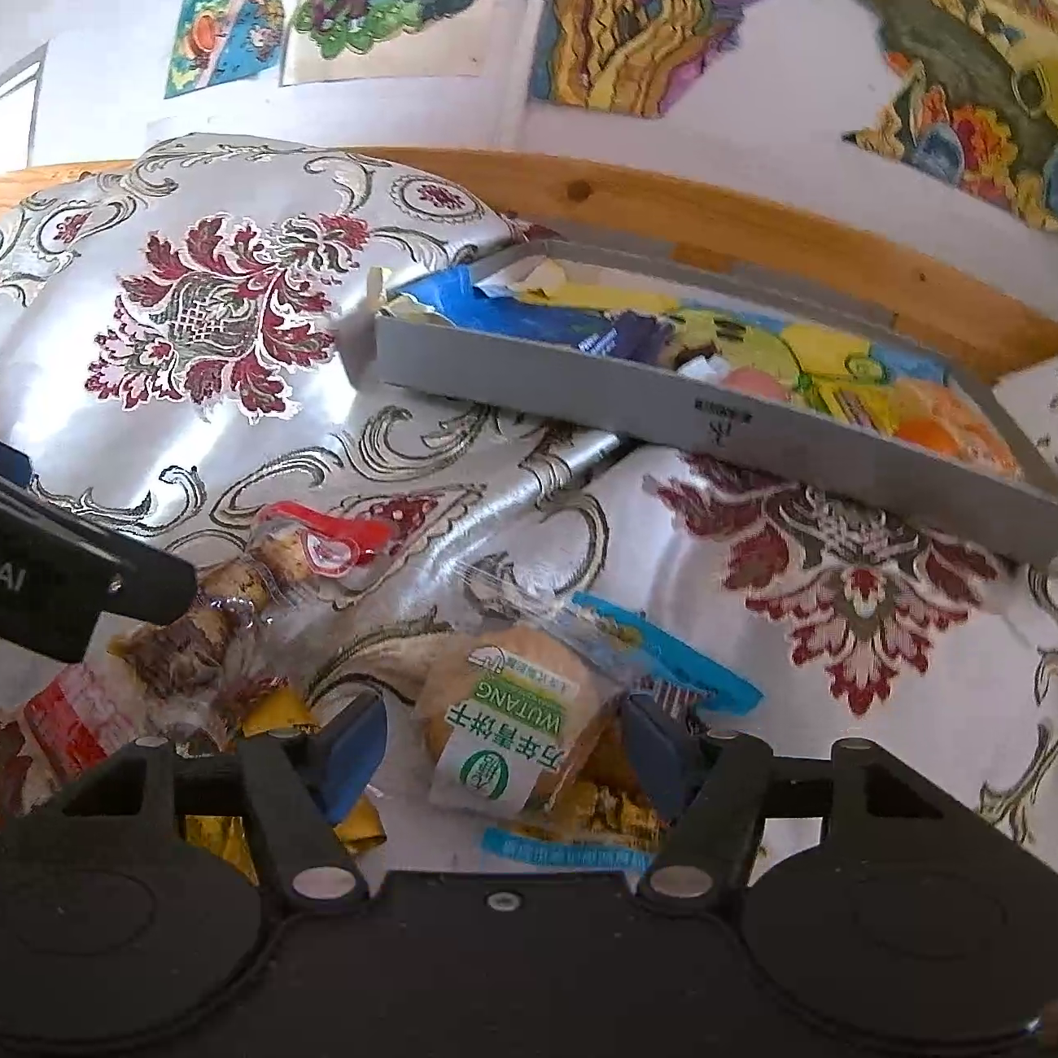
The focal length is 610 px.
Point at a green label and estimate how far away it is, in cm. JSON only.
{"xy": [513, 699], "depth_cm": 14.7}
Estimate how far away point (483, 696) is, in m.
0.15
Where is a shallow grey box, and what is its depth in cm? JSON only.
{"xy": [1019, 519], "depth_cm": 19.6}
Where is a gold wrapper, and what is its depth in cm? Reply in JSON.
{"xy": [282, 706], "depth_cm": 17.9}
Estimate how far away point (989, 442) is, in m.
0.22
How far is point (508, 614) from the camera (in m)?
0.19
